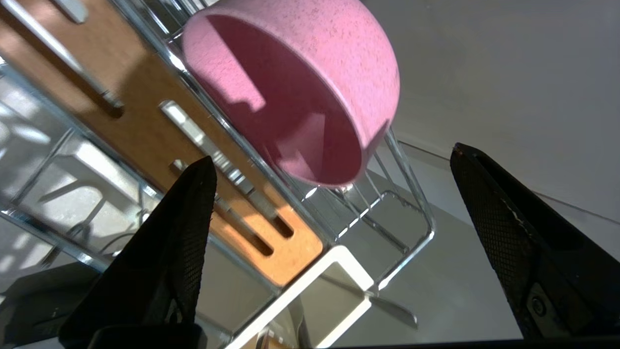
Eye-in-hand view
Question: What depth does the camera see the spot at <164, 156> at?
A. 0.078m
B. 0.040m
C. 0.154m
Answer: C

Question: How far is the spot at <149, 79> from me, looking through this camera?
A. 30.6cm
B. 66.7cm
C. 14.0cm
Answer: C

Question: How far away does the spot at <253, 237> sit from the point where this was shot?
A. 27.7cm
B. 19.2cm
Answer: B

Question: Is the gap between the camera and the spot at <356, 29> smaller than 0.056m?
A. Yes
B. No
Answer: B

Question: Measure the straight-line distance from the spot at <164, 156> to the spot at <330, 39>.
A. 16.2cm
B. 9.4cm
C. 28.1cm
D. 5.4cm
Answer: B

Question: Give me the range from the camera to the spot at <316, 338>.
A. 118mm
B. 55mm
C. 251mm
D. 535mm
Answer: C

